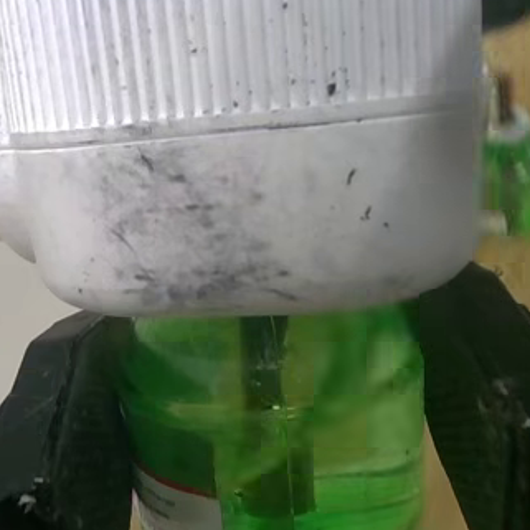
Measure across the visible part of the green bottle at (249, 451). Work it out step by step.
True size ≈ 3.7 cm
Endpoints: (133, 459), (423, 440)
Size in pixels = √((423 - 133)² + (459 - 440)²) = 291 px
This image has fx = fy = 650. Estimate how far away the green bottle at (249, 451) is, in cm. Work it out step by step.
Depth = focal length · true size / size in pixels = 650 · 3.7 / 291 = 8.3 cm
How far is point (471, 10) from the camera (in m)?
0.06
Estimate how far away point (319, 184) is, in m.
0.06
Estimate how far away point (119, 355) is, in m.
0.08
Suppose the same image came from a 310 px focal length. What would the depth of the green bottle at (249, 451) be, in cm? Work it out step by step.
Depth = focal length · true size / size in pixels = 310 · 3.7 / 291 = 3.9 cm
